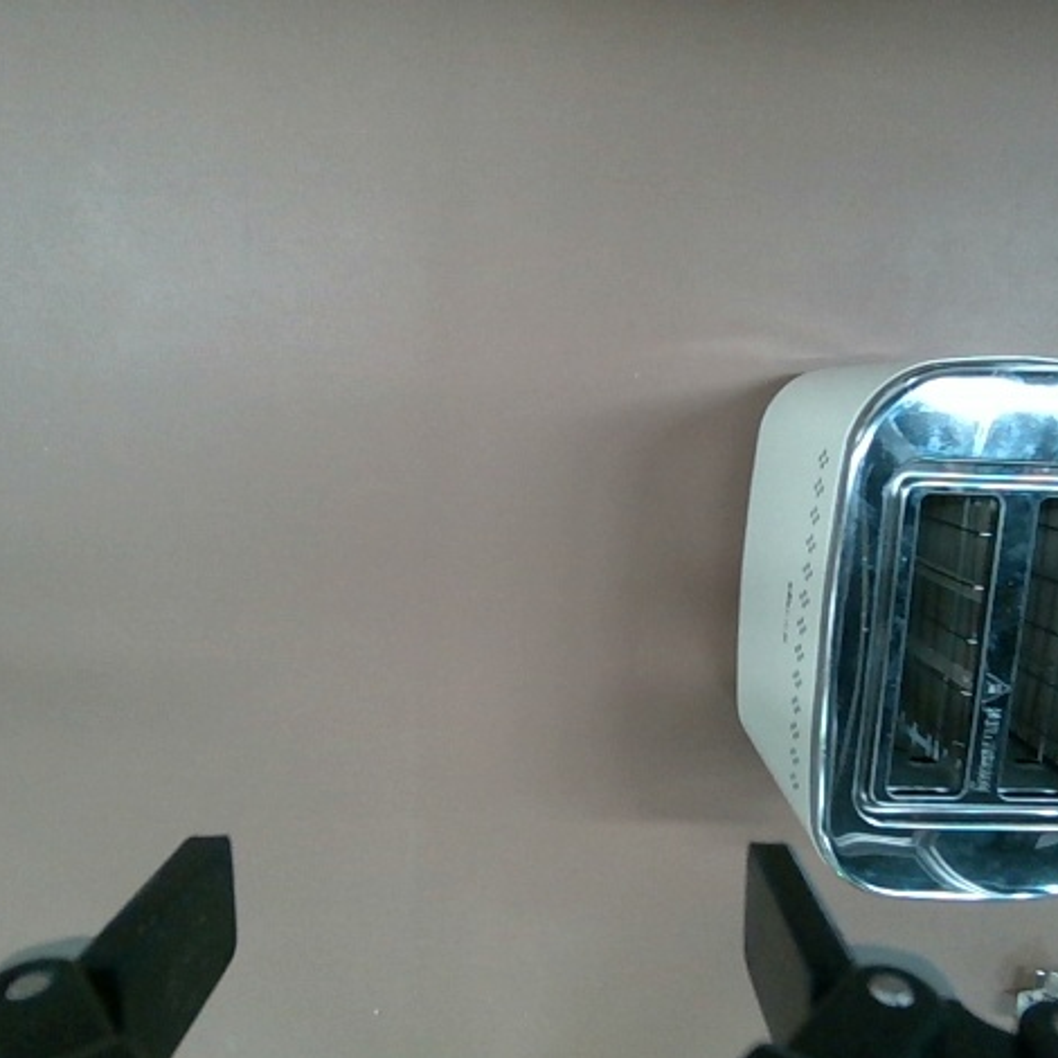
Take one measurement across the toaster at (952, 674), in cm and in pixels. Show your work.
Physical size ≈ 24.3 cm
Edges: (936, 897), (977, 359)
Size in pixels = √((977 - 936)² + (897 - 359)²) = 540 px
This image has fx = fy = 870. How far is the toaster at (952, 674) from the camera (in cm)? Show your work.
Distance from the camera = focal length · physical size / size in pixels = 870 · 24.3 / 540 = 39.1 cm
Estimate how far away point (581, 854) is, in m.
0.585
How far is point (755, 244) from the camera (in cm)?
51.7
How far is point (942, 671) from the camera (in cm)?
39.9
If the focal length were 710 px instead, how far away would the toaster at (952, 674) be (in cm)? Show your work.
Distance from the camera = focal length · physical size / size in pixels = 710 · 24.3 / 540 = 31.9 cm
